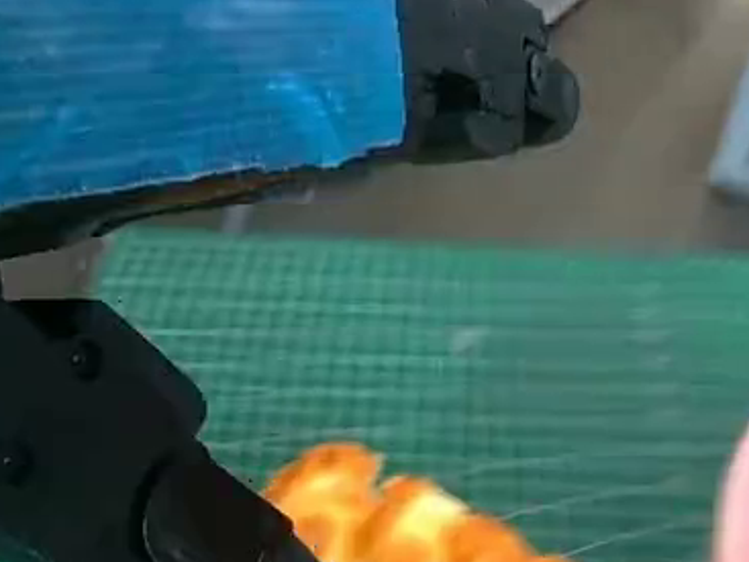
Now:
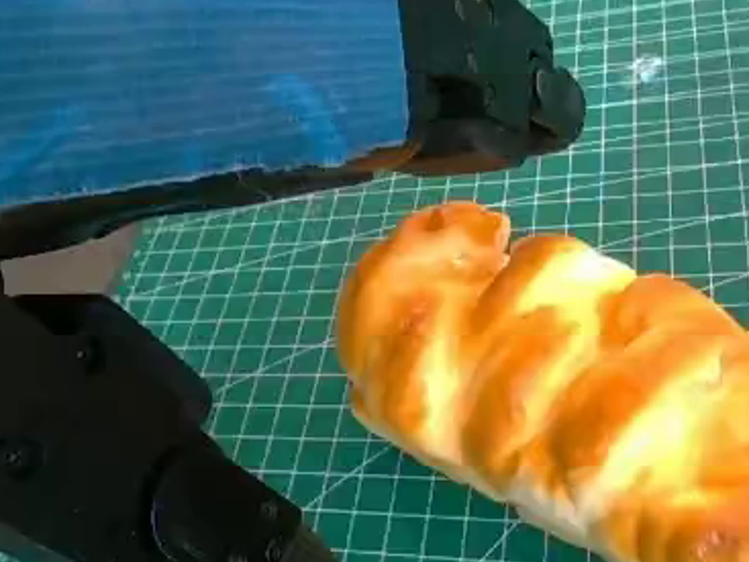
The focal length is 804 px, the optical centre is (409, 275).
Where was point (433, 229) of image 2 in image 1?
[328, 463]
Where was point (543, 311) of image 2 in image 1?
[408, 539]
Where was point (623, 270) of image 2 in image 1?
[461, 511]
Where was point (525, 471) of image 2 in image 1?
out of view
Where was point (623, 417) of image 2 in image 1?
out of view
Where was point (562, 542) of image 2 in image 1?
out of view
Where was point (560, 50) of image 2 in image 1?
[400, 308]
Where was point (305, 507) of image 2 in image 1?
out of view
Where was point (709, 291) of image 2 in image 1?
[505, 519]
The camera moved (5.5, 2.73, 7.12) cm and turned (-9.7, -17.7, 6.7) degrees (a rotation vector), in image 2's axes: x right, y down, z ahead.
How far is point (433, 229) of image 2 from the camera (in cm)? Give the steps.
Match in image 1: (328, 463)
Lens distortion: small
Corrected for the turn = (328, 463) rotated by (9.7, 17.7, -6.7) degrees = (593, 319)
Disparity in x = 593 - 433 = 160 px
Pixels from centre = 593 - 409 = 184 px
Depth = (focal length · move right - pixels from centre · move ahead) / disparity = (804 · 5.5 - 184 · 7.12) / 160 = (4422 - 1310.08) / 160 = 3111.92 / 160 = 19.4 cm
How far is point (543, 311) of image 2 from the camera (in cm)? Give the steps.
Match in image 1: (408, 539)
Lens distortion: small
Corrected for the turn = (408, 539) rotated by (9.7, 17.7, -6.7) degrees = (683, 388)
Disparity in x = 683 - 543 = 140 px
Pixels from centre = 683 - 409 = 274 px
Depth = (focal length · move right - pixels from centre · move ahead) / disparity = (804 · 5.5 - 274 · 7.12) / 140 = (4422 - 1950.88) / 140 = 2471.12 / 140 = 17.7 cm
